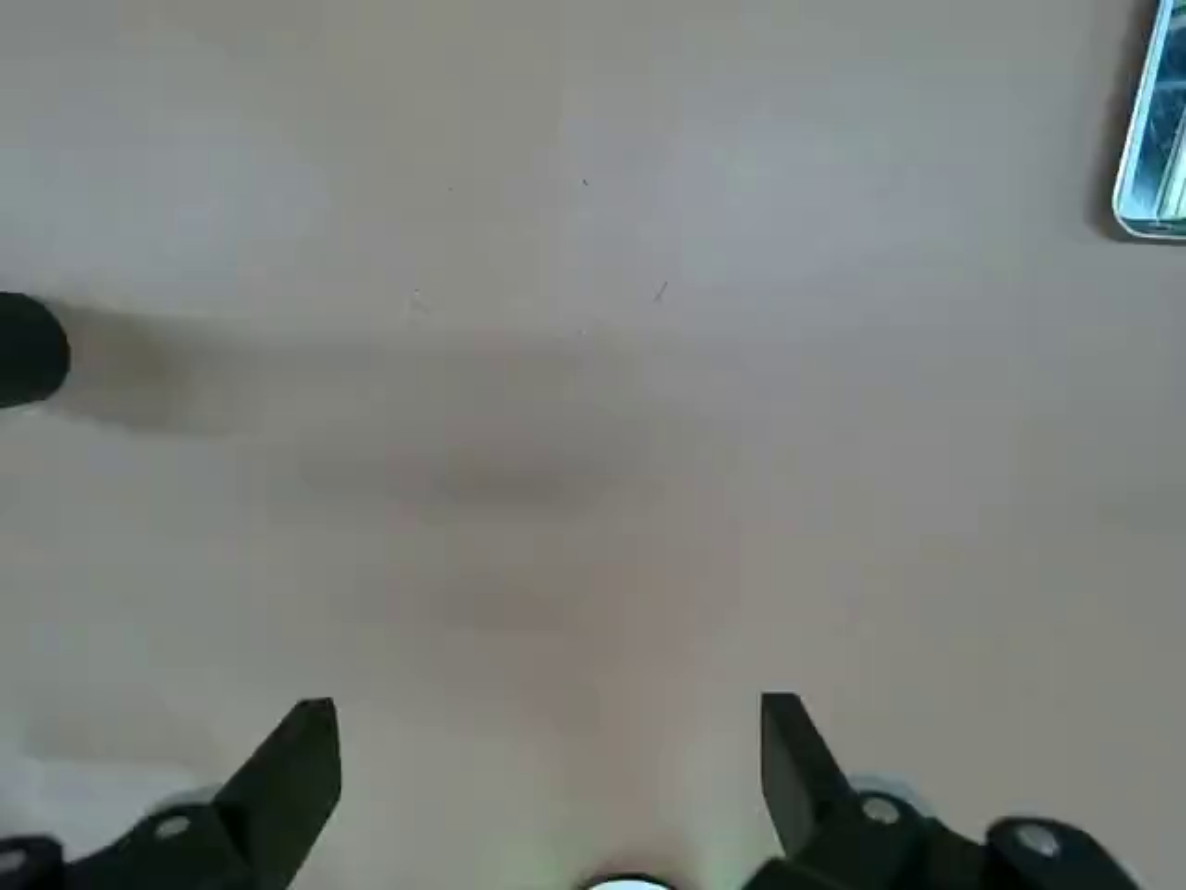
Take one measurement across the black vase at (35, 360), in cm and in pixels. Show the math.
Actual span: about 8.4 cm
Opposite edges: (35, 299), (35, 401)
Span in the image = 401 - 299 = 102 px
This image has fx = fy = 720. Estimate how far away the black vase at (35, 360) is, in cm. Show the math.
Distance = focal length * actual span / span in the image = 720 * 8.4 / 102 = 59.3 cm
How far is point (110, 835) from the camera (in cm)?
72.2
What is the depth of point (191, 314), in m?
0.58
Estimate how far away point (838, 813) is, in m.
0.10
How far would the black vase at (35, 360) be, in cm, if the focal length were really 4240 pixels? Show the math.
Distance = focal length * actual span / span in the image = 4240 * 8.4 / 102 = 349.2 cm
